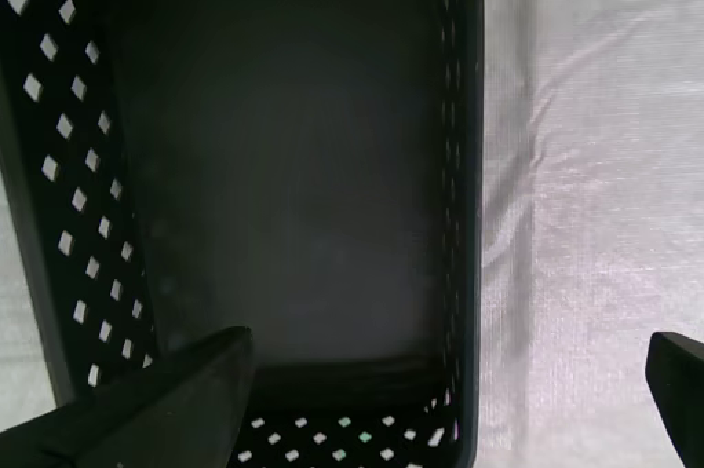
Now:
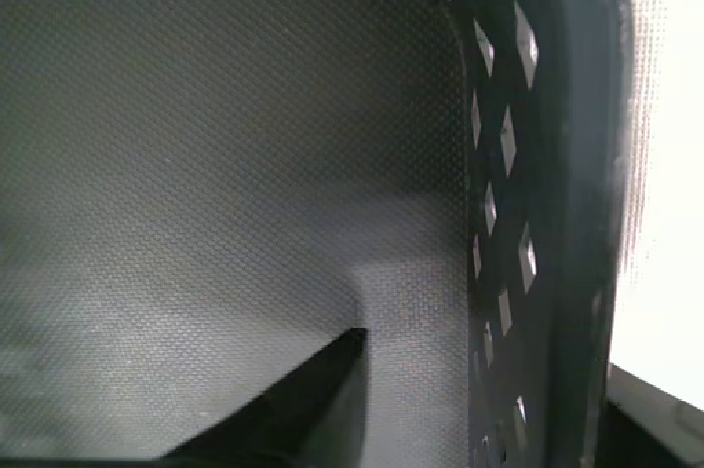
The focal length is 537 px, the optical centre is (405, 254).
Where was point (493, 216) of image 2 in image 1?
[451, 80]
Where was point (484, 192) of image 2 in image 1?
[448, 75]
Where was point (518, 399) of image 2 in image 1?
[458, 149]
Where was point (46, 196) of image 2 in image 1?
[219, 84]
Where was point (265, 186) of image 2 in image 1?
[336, 82]
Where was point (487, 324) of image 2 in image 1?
[449, 143]
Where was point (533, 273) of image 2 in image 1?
[461, 79]
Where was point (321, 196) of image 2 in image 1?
[365, 88]
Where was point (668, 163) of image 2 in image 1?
[549, 76]
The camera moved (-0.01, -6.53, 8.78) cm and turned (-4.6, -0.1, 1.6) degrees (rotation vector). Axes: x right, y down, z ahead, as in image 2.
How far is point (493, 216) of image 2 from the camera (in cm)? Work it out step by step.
Match in image 1: (451, 80)
Lens distortion: small
Without the rotation = (451, 80) rotated by (4.6, 0.1, -1.6) degrees = (448, 30)
Parallax in y = 30 - 216 = -186 px
Pixels from centre = 30 - 254 = -224 px
Depth = (focal length * move down - pixels from centre * move ahead) / parallax = (537 * (-6.53) - (-224) * 8.78) / (-186) = (-3506.61 - (-1966.72)) / (-186) = -1539.89 / (-186) = 8.3 cm
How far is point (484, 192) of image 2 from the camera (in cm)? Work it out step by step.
Match in image 1: (448, 75)
Lens distortion: small
Without the rotation = (448, 75) rotated by (4.6, 0.1, -1.6) degrees = (445, 24)
Parallax in y = 24 - 192 = -168 px
Pixels from centre = 24 - 254 = -230 px
Depth = (focal length * move down - pixels from centre * move ahead) / parallax = (537 * (-6.53) - (-230) * 8.78) / (-168) = (-3506.61 - (-2019.4)) / (-168) = -1487.21 / (-168) = 8.9 cm
